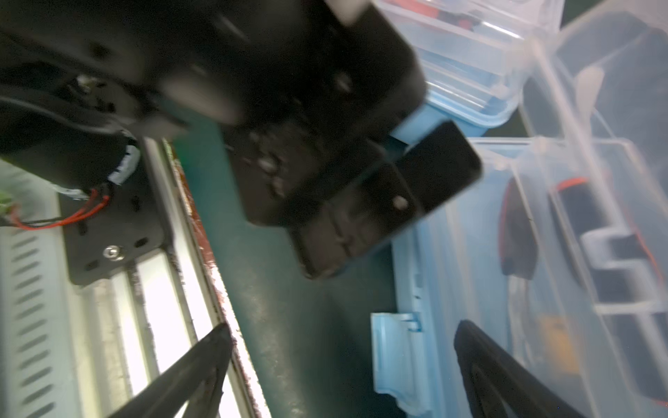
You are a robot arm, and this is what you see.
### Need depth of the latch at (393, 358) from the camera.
I'd estimate 18.0 centimetres.

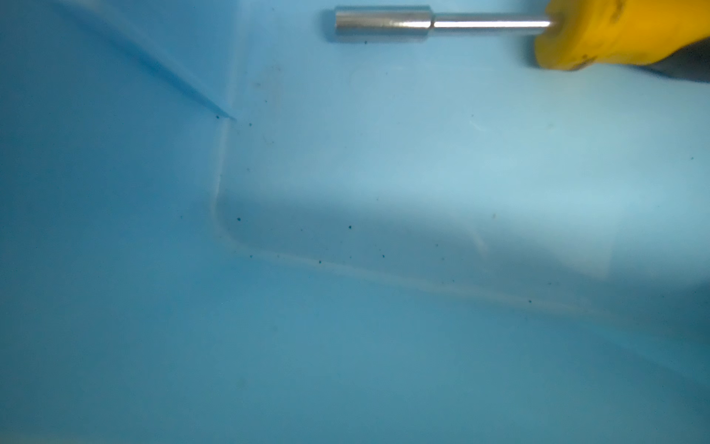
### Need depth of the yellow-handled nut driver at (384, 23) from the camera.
I'd estimate 7.8 centimetres.

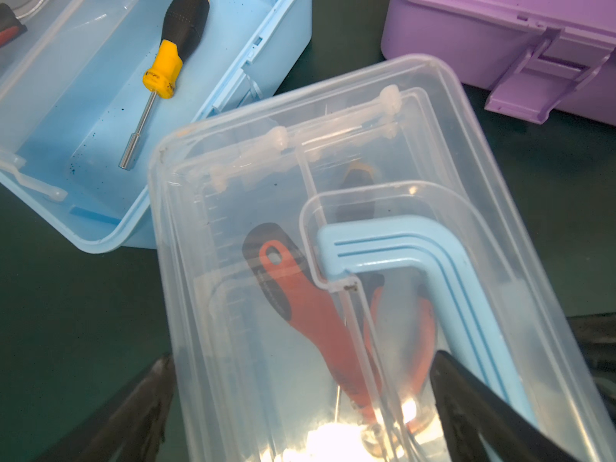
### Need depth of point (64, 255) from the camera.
I'd estimate 23.3 centimetres.

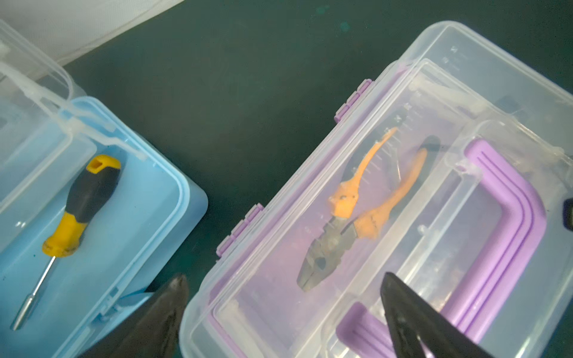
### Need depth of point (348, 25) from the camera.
I'd estimate 27.2 centimetres.

